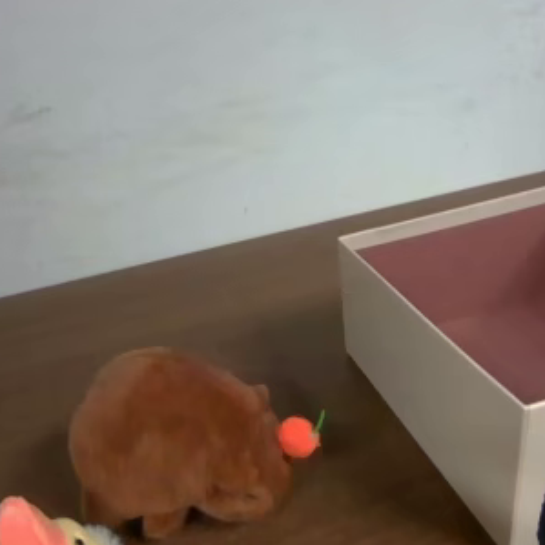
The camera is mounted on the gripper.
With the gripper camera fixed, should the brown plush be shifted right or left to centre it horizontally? right
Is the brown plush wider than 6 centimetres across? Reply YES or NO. YES
